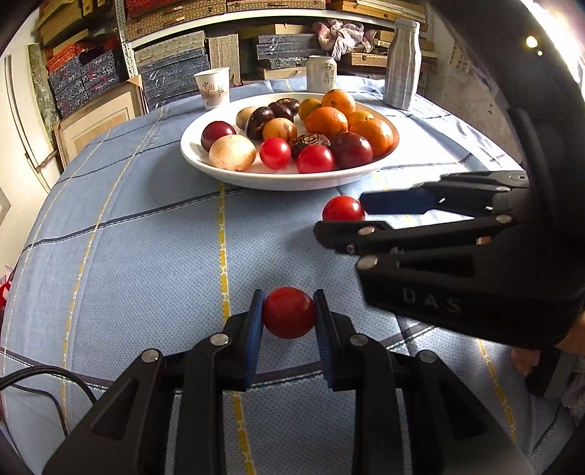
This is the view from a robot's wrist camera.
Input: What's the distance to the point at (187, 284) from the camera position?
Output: 14.7 cm
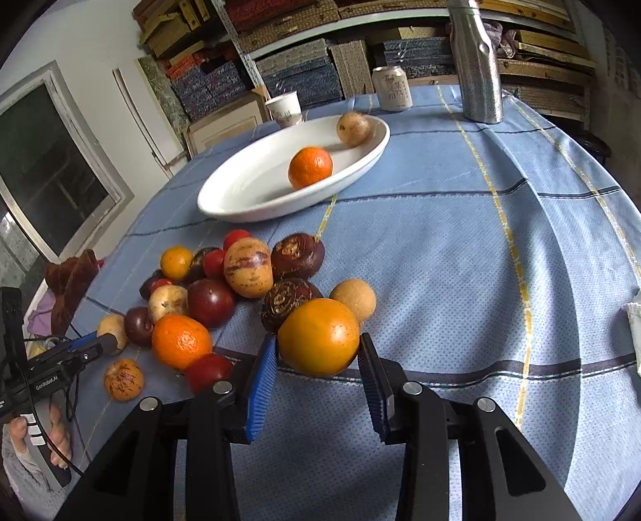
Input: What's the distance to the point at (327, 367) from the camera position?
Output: 9.9 cm
